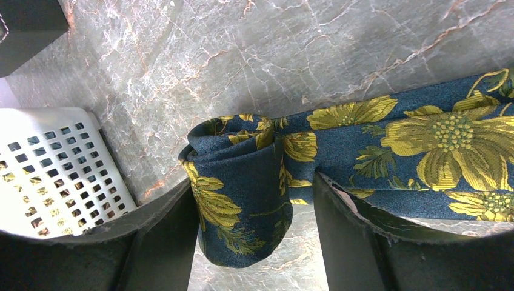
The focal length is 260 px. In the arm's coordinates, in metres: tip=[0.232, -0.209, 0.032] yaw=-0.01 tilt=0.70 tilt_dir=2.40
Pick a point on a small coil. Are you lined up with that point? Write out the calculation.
Small coil: at (242, 199)
Where the gripper would land, going straight down: (257, 179)
Error right in the image ≈ 0.014 m (as if seen from straight overhead; perspective puts the point's pixel left of the landing spot)
Error up in the image ≈ 0.012 m (as if seen from straight overhead; perspective puts the point's pixel below the landing spot)
Image right, in the arm's axes = (cos(yaw), sin(yaw)) = (cos(-0.01), sin(-0.01)) = (1.000, -0.010)
Image up, in the arm's axes = (-sin(yaw), cos(yaw)) = (0.010, 1.000)
Move = error right × image right + error up × image up = 0.014 × (1.000, -0.010) + 0.012 × (0.010, 1.000) = (0.014, 0.012) m
Target = tip + move = (0.232, -0.209) + (0.014, 0.012) = (0.246, -0.197) m
Distance to move = √(0.014² + 0.012²) = 0.018 m
Lined up (within 0.02 m)? 0.018 < 0.02, so yes
